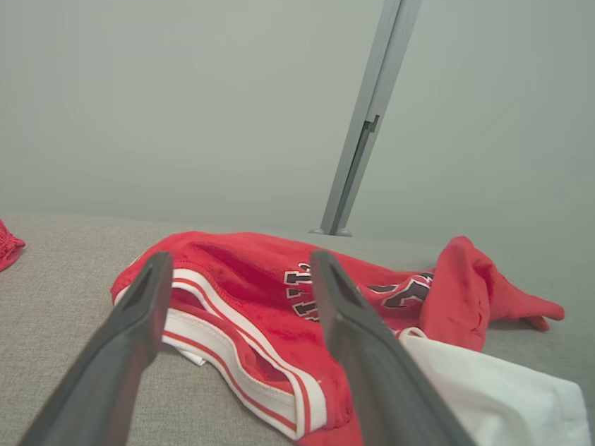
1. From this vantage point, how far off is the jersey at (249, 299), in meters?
Around 0.270 meters.
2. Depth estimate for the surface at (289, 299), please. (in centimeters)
Around 27.4 centimeters.
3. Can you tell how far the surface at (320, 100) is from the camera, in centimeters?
Around 68.3 centimeters.
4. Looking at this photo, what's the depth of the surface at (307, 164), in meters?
Around 0.732 meters.
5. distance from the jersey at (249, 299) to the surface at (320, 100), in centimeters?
Around 51.4 centimeters.
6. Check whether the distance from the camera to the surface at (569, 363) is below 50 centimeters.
Yep.
